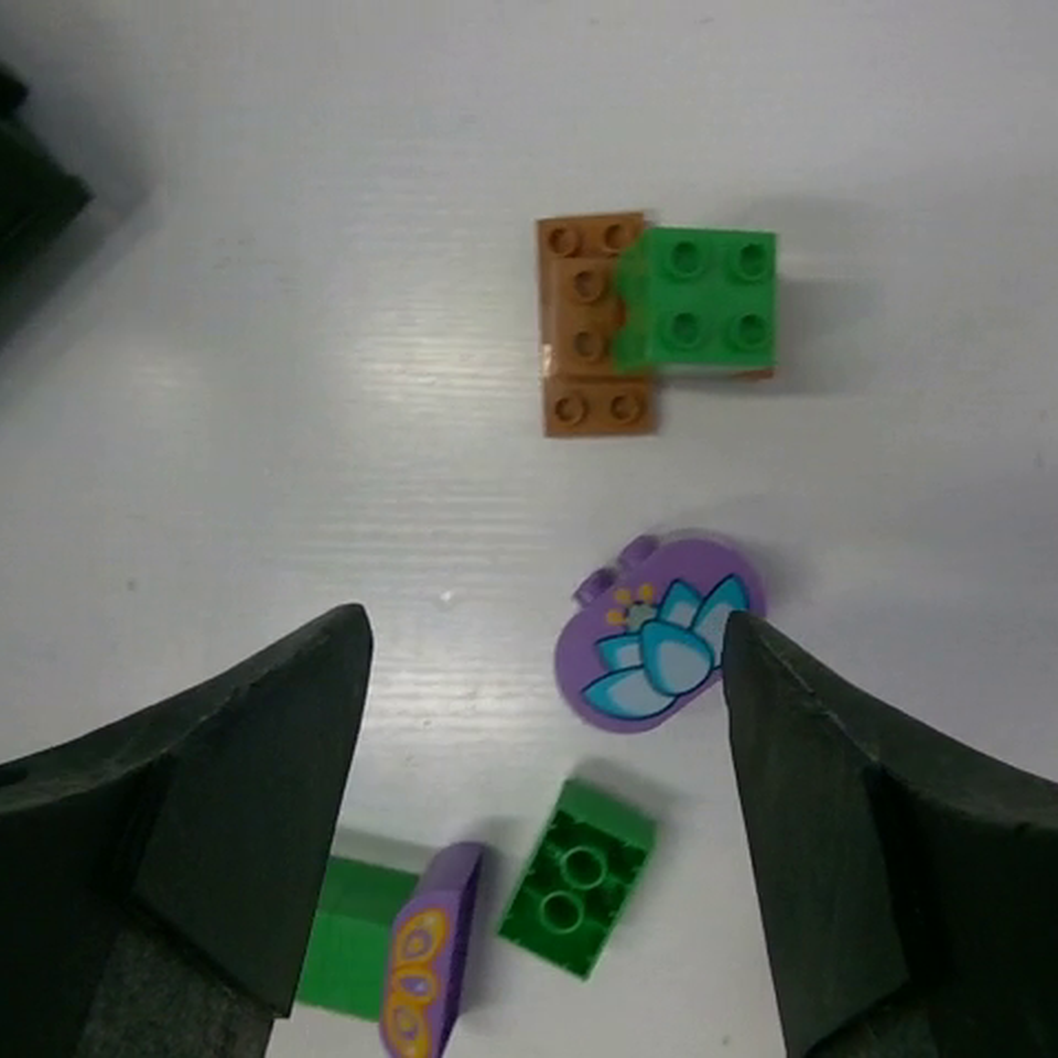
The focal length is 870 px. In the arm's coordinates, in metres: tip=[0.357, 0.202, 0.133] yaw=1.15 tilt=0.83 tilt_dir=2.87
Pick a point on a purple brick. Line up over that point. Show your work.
Purple brick: pixel (660, 655)
Spot straight below the gripper: (612, 570)
Error right in the picture ≈ 0.014 m
Error up in the picture ≈ -0.022 m
Picture right, in the arm's axes = (cos(yaw), sin(yaw)) = (cos(1.15), sin(1.15)) = (0.408, 0.913)
Picture up, in the arm's axes = (-sin(yaw), cos(yaw)) = (-0.913, 0.408)
Move = error right · picture right + error up · picture up = 0.014 · (0.408, 0.913) + (-0.022) · (-0.913, 0.408) = (0.026, 0.004) m
Goal = tip + move = (0.357, 0.202) + (0.026, 0.004) = (0.383, 0.206) m
Length of the move = √(0.026² + 0.004²) = 0.026 m
Already lined up (within 0.02 m)? 0.026 ≥ 0.02, so no
